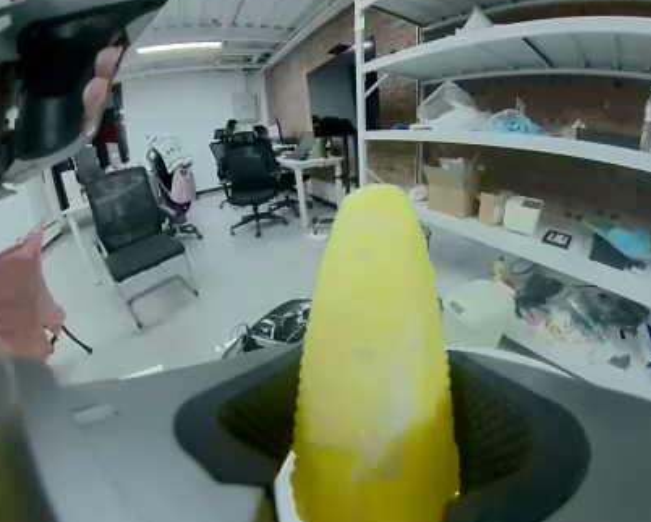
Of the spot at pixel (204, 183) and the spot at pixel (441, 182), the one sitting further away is the spot at pixel (204, 183).
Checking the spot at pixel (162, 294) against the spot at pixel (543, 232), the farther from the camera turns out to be the spot at pixel (162, 294).
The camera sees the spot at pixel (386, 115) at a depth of 1.91 metres.
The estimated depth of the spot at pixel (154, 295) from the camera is 1.83 metres.
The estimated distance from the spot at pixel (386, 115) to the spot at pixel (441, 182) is 1.28 metres.
